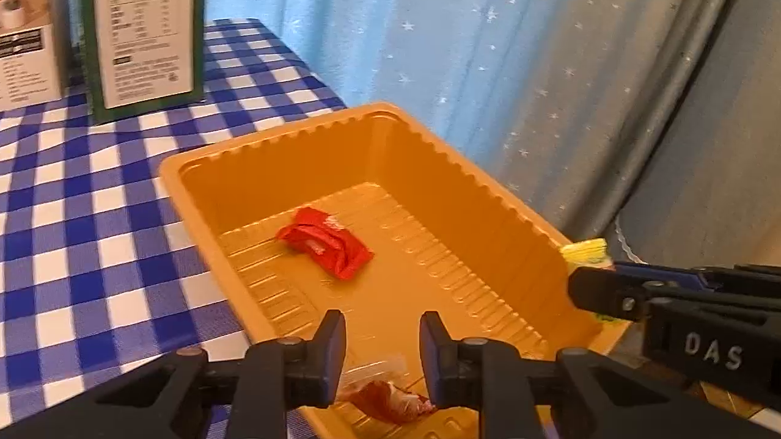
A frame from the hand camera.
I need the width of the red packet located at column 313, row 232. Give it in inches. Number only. 1.2
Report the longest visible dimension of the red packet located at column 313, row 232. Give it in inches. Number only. 2.4
